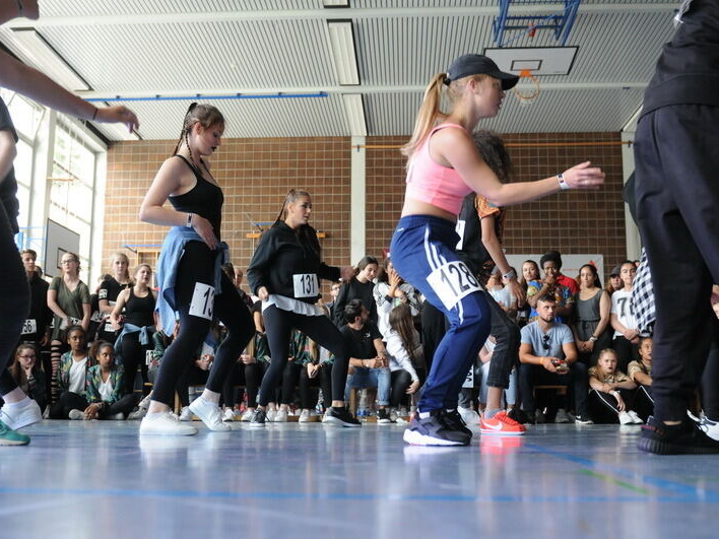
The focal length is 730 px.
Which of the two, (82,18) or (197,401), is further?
(82,18)

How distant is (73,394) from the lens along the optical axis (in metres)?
6.54

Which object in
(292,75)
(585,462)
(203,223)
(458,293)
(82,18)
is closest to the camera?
(585,462)

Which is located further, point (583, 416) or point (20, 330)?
point (583, 416)

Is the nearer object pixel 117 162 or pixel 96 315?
pixel 96 315

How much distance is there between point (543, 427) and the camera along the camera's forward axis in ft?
16.0

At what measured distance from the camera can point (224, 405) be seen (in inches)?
260

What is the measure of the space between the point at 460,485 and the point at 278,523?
0.51 m

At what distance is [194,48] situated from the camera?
10740mm

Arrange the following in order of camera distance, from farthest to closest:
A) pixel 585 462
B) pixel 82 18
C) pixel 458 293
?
pixel 82 18, pixel 458 293, pixel 585 462

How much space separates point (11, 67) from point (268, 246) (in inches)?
97.8

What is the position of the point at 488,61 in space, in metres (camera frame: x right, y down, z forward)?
(0.51, -0.82, 2.87)

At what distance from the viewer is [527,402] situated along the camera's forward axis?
6.33m

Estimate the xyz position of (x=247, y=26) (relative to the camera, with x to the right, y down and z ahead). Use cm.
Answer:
(-158, -341, 1020)

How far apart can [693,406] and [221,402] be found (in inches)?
169

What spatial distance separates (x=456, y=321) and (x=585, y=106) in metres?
11.3

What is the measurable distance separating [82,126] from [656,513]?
1384cm

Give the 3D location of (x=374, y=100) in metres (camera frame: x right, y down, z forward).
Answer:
(0.26, -2.94, 12.70)

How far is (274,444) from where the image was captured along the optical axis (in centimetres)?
253

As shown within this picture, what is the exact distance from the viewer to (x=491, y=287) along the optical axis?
23.6ft

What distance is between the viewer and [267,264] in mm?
4516

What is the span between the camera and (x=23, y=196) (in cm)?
1193

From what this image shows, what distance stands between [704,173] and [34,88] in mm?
1943
